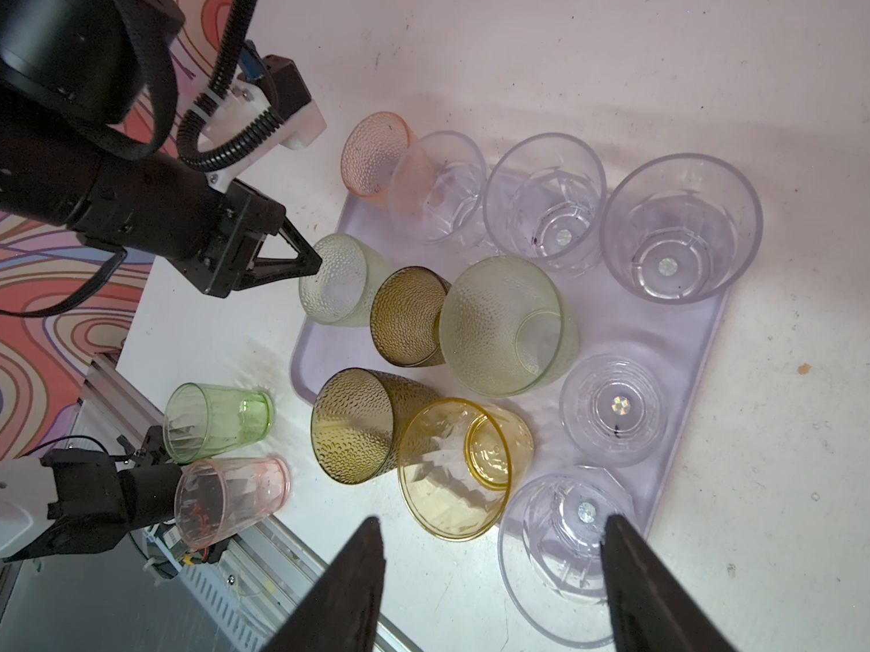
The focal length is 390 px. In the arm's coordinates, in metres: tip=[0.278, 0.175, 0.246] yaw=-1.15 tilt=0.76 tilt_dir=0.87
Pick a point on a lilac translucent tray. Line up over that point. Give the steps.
Lilac translucent tray: pixel (664, 336)
Where the gripper would land: (596, 444)
Error right in the picture ≈ 0.056 m
Error up in the picture ≈ 0.076 m
Picture right, in the arm's axes = (cos(yaw), sin(yaw)) = (cos(-1.15), sin(-1.15)) = (0.408, -0.913)
Picture up, in the arm's axes = (-sin(yaw), cos(yaw)) = (0.913, 0.408)
Move = error right × picture right + error up × picture up = 0.056 × (0.408, -0.913) + 0.076 × (0.913, 0.408) = (0.092, -0.020) m
New position = tip + move = (0.278, 0.175) + (0.092, -0.020) = (0.370, 0.155) m
Length of the move = √(0.092² + (-0.020)²) = 0.094 m
Lined up before moving (within 0.02 m)? 0.094 ≥ 0.02, so no
